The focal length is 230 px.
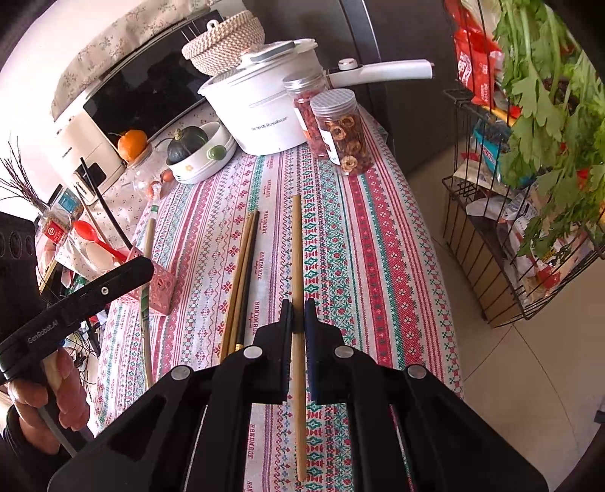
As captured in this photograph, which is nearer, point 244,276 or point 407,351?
point 407,351

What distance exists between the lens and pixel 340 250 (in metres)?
0.265

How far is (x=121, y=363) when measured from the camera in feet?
0.944

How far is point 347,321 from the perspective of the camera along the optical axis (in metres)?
0.219

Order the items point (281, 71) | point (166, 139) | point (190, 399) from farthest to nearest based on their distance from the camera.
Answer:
point (166, 139) → point (281, 71) → point (190, 399)

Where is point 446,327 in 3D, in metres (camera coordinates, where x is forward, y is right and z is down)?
(0.178, 0.139, 0.072)

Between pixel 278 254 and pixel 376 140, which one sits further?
pixel 376 140

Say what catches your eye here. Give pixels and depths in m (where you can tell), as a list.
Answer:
- red spoon (95, 237)
- single wooden chopstick (297, 246): 0.142 m

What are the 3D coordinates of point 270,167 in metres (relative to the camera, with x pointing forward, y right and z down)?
(0.402, -0.050, -0.150)

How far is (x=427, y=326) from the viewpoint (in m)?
0.182

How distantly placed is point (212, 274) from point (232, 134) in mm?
280

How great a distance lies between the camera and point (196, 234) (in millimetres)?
381

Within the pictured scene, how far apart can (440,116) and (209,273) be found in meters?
0.743

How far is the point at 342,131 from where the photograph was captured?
261mm

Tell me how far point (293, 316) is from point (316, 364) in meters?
0.043

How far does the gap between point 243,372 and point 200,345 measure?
9.21 inches

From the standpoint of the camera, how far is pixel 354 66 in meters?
0.307

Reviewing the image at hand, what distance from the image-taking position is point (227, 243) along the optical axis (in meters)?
0.340
